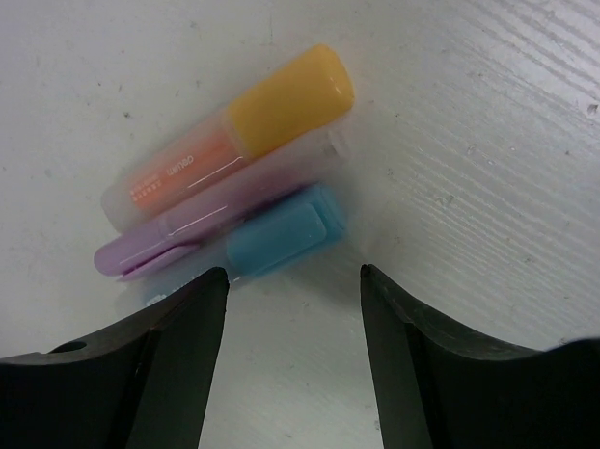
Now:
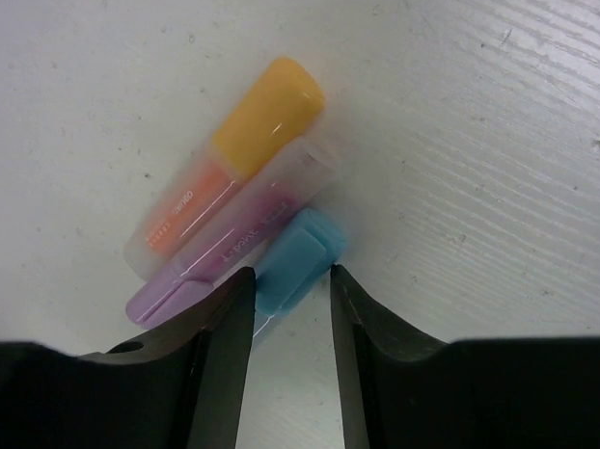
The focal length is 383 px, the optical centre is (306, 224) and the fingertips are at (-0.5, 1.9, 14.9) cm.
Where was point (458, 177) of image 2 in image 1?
[451, 135]
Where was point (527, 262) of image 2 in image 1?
[512, 228]
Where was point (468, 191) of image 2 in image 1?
[459, 150]
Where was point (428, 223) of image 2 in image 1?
[417, 181]
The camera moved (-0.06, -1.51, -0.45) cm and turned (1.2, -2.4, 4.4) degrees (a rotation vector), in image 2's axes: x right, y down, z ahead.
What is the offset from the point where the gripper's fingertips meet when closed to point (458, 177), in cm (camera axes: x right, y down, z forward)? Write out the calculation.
Match in image 1: (451, 135)
Lens distortion: small
Corrected for the turn = (451, 135) rotated by (-1.2, 2.4, -4.4) degrees = (462, 130)
Parallax in y = 130 - 177 = -47 px
Pixels from centre = 130 - 224 = -94 px
Depth = (focal length * move down - pixels from centre * move ahead) / parallax = (383 * (-1.51) - (-94) * (-0.45)) / (-47) = (-578.33 - 42.3) / (-47) = -620.63 / (-47) = 13.2 cm
Right of the camera = (x - centre x) * depth / focal length = (458 - 306) * 13.2 / 383 = 5.2 cm
Down from the camera = (y - centre y) * depth / focal length = (177 - 224) * 13.2 / 383 = -1.6 cm
From the fingertips = (right, down, depth) - fingertips = (5.2, -1.6, 13.2) - (-0.5, 1.9, 14.9) = (5.7, -3.5, -1.7) cm
Between the fingers? no
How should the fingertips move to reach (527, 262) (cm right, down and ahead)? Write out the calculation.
Match in image 1: (512, 228)
Lens distortion: small
Corrected for the turn = (512, 228) rotated by (-1.2, 2.4, -4.4) degrees = (533, 219)
Parallax in y = 219 - 262 = -43 px
Pixels from centre = 219 - 224 = -5 px
Depth = (focal length * move down - pixels from centre * move ahead) / parallax = (383 * (-1.51) - (-5) * (-0.45)) / (-43) = (-578.33 - 2.25) / (-43) = -580.58 / (-43) = 13.5 cm
Right of the camera = (x - centre x) * depth / focal length = (527 - 306) * 13.5 / 383 = 7.8 cm
Down from the camera = (y - centre y) * depth / focal length = (262 - 224) * 13.5 / 383 = 1.3 cm
From the fingertips = (right, down, depth) - fingertips = (7.8, 1.3, 13.5) - (-0.5, 1.9, 14.9) = (8.3, -0.6, -1.4) cm
Between the fingers? no
